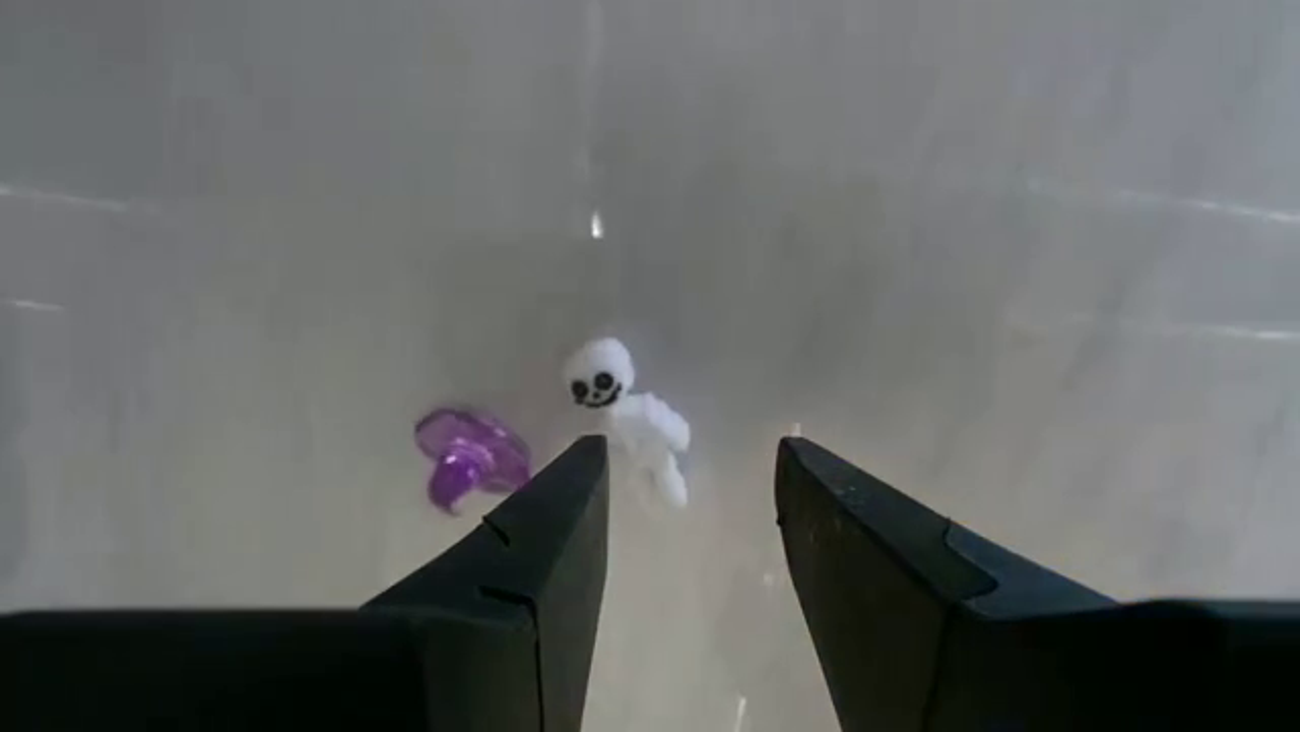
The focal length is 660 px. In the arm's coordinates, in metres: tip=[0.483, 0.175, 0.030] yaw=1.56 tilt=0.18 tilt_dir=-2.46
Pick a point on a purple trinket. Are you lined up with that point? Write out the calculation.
Purple trinket: at (466, 458)
Going straight down, the gripper lands at: (714, 433)
Gap right in the image ≈ -0.049 m
Gap up in the image ≈ -0.006 m
Image right, in the arm's axes = (cos(yaw), sin(yaw)) = (cos(1.56), sin(1.56)) = (0.011, 1.000)
Image up, in the arm's axes = (-sin(yaw), cos(yaw)) = (-1.000, 0.011)
Move = gap right × image right + gap up × image up = -0.049 × (0.011, 1.000) + (-0.006) × (-1.000, 0.011) = (0.005, -0.049) m
New position = tip + move = (0.483, 0.175) + (0.005, -0.049) = (0.488, 0.126) m
Distance to move = √(0.005² + (-0.049)²) = 0.049 m
Lined up (within 0.02 m)? 0.049 ≥ 0.02, so no
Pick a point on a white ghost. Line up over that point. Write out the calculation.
White ghost: at (632, 415)
Going straight down, the gripper lands at: (714, 433)
Gap right in the image ≈ -0.016 m
Gap up in the image ≈ 0.004 m
Image right, in the arm's axes = (cos(yaw), sin(yaw)) = (cos(1.56), sin(1.56)) = (0.011, 1.000)
Image up, in the arm's axes = (-sin(yaw), cos(yaw)) = (-1.000, 0.011)
Move = gap right × image right + gap up × image up = -0.016 × (0.011, 1.000) + 0.004 × (-1.000, 0.011) = (-0.004, -0.016) m
New position = tip + move = (0.483, 0.175) + (-0.004, -0.016) = (0.479, 0.159) m
Distance to move = √((-0.004)² + (-0.016)²) = 0.016 m
Lined up to begin with (within 0.02 m)? 0.016 < 0.02, so yes
